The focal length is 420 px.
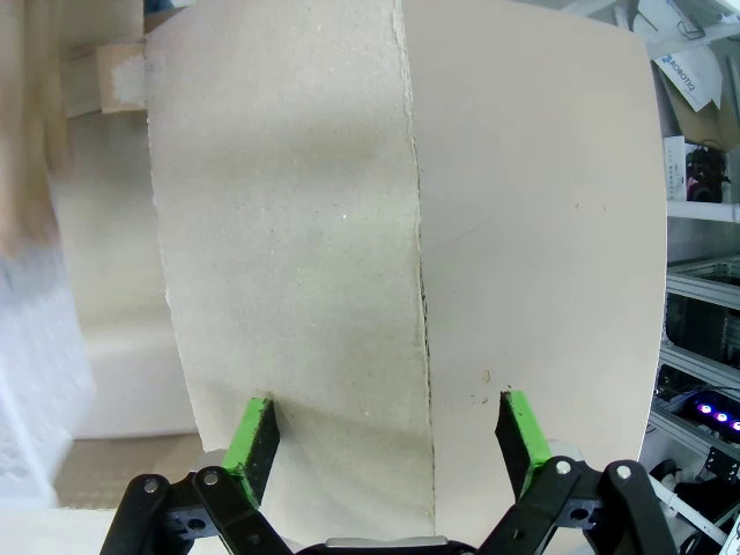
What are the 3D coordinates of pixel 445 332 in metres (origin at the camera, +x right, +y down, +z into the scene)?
(0.059, 0.030, 0.295)

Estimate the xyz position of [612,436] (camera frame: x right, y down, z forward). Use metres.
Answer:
(0.228, 0.134, 0.324)

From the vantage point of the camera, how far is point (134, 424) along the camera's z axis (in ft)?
0.962

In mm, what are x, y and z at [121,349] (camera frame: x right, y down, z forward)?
(-183, 45, 282)

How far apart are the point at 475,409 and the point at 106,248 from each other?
0.302m

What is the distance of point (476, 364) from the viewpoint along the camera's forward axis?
30.1 cm

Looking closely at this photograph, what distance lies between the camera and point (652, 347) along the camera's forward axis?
31.2 centimetres

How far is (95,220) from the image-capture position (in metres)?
0.264

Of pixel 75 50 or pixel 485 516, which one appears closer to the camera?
pixel 75 50

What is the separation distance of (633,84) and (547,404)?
278 millimetres

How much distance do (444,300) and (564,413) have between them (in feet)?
0.487

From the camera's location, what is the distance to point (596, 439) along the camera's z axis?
1.058 feet

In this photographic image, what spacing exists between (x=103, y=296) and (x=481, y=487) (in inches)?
13.35

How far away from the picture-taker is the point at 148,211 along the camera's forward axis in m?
0.267

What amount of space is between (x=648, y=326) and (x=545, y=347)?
108 millimetres

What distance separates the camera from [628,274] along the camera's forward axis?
29.9 cm

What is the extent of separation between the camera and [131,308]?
277mm

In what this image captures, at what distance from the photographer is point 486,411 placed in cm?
30.9

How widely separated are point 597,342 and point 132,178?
37.6cm
